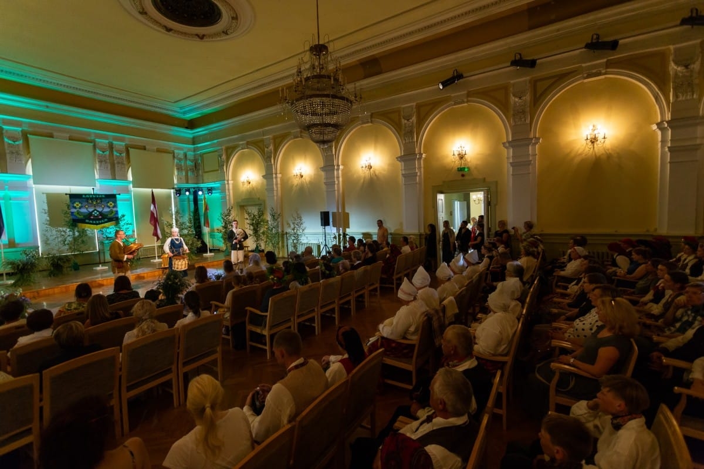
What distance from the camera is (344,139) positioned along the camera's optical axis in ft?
32.7

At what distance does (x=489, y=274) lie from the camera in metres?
5.89

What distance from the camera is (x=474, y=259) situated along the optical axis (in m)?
5.79

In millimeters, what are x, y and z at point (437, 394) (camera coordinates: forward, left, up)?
(1624, -402, -754)

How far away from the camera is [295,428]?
1535 millimetres

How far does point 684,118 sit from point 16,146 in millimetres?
15143

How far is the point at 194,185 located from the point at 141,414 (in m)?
12.1

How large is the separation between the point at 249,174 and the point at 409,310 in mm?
10840

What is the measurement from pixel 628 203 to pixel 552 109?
2.36 metres

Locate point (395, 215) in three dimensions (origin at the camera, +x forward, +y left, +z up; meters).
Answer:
(9.34, -1.18, 0.51)

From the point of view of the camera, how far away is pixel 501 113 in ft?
24.4

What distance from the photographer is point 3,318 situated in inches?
131

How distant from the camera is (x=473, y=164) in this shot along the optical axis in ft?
26.8

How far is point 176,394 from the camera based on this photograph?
10.1ft

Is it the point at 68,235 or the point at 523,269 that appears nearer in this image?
the point at 523,269

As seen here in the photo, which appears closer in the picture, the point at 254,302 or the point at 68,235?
the point at 254,302

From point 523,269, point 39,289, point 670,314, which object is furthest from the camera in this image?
point 39,289

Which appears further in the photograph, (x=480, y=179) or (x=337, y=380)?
(x=480, y=179)

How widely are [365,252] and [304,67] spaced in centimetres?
540

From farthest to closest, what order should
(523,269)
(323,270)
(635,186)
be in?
(635,186)
(323,270)
(523,269)

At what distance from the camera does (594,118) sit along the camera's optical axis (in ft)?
22.2

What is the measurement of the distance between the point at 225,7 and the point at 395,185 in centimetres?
542

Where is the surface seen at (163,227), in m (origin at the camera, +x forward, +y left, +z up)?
(12.53, 6.83, 0.26)
